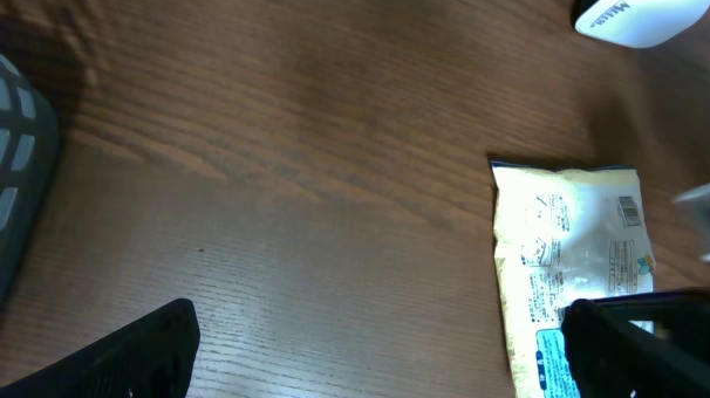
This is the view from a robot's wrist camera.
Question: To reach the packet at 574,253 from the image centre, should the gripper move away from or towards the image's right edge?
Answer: towards

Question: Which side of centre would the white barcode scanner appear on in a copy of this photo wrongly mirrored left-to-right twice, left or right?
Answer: right

